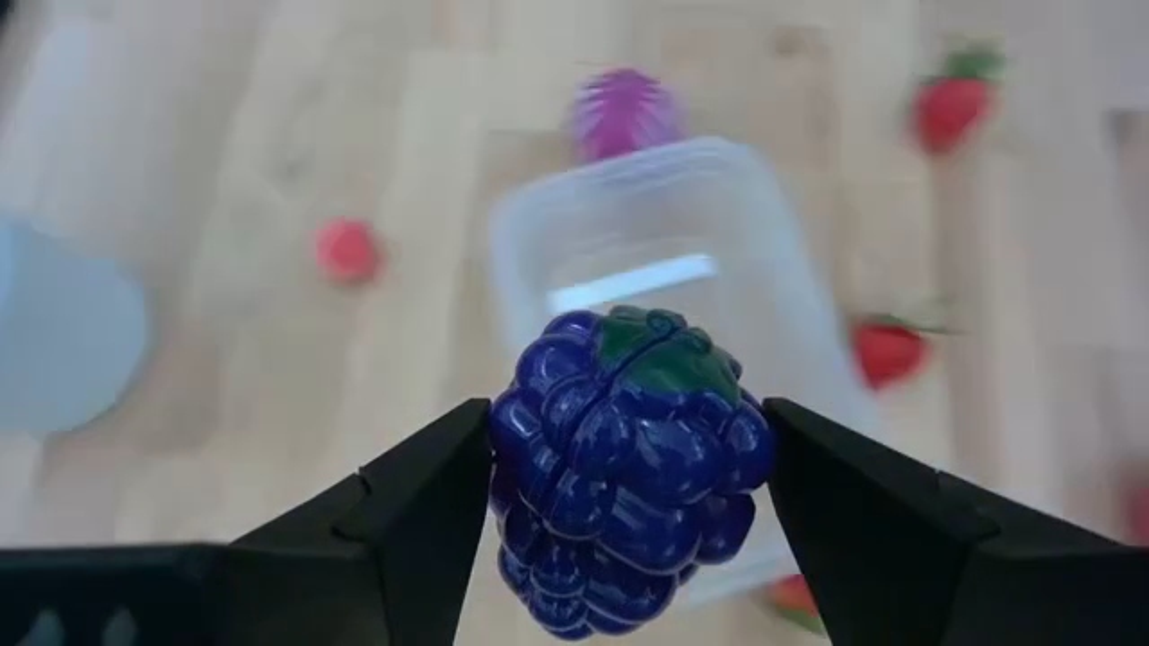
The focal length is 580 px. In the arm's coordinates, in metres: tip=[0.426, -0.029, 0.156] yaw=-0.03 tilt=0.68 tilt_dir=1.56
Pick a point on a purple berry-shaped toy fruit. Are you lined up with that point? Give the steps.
Purple berry-shaped toy fruit: at (632, 438)
Where the gripper would land, going straight down: (632, 428)
Offset right in the picture ≈ -0.002 m
Offset up in the picture ≈ -0.006 m
Picture right, in the arm's axes = (cos(yaw), sin(yaw)) = (cos(-0.03), sin(-0.03)) = (1.000, -0.030)
Picture up, in the arm's axes = (-sin(yaw), cos(yaw)) = (0.030, 1.000)
Move = offset right × picture right + offset up × picture up = -0.002 × (1.000, -0.030) + (-0.006) × (0.030, 1.000) = (-0.002, -0.006) m
Target = tip + move = (0.426, -0.029) + (-0.002, -0.006) = (0.424, -0.035) m
Length of the move = √((-0.002)² + (-0.006)²) = 0.006 m
Lined up (within 0.02 m)? 0.006 < 0.02, so yes
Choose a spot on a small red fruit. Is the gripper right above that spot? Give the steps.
Small red fruit: at (956, 96)
Where the gripper would land, going straight down: (632, 428)
Offset right in the picture ≈ 0.172 m
Offset up in the picture ≈ 0.181 m
Picture right, in the arm's axes = (cos(yaw), sin(yaw)) = (cos(-0.03), sin(-0.03)) = (1.000, -0.030)
Picture up, in the arm's axes = (-sin(yaw), cos(yaw)) = (0.030, 1.000)
Move = offset right × picture right + offset up × picture up = 0.172 × (1.000, -0.030) + 0.181 × (0.030, 1.000) = (0.177, 0.176) m
Target = tip + move = (0.426, -0.029) + (0.177, 0.176) = (0.603, 0.147) m
Length of the move = √(0.177² + 0.176²) = 0.250 m
Lined up (within 0.02 m)? 0.250 ≥ 0.02, so no
